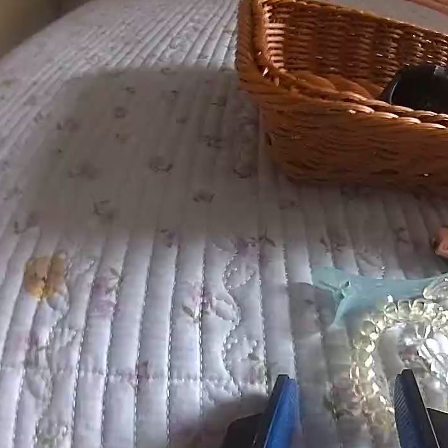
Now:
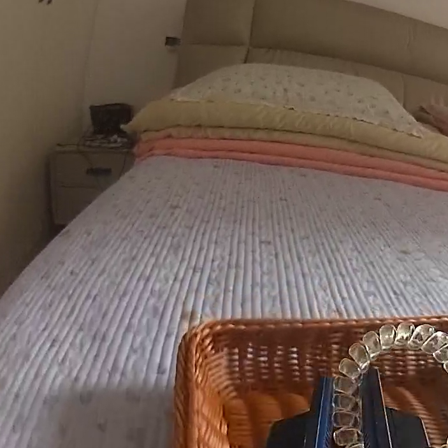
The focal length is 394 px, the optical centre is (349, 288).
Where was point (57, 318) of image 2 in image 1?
[86, 38]
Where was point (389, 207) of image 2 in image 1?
[423, 18]
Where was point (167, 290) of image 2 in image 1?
[207, 20]
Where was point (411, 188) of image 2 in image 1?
[443, 15]
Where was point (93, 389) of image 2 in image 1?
[124, 69]
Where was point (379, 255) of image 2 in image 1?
hidden
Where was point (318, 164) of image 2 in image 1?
out of view
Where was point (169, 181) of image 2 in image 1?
out of view
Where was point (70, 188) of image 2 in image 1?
hidden
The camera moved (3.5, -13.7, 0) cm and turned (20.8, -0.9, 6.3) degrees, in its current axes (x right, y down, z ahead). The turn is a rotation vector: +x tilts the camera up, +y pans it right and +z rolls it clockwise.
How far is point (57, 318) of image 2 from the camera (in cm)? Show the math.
Match in image 1: (86, 38)
Lens distortion: too large to triangulate
Depth by eye ≈ 32.4 cm
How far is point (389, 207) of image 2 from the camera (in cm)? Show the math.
Match in image 1: (423, 18)
Lens distortion: too large to triangulate
Depth by eye ≈ 86.8 cm
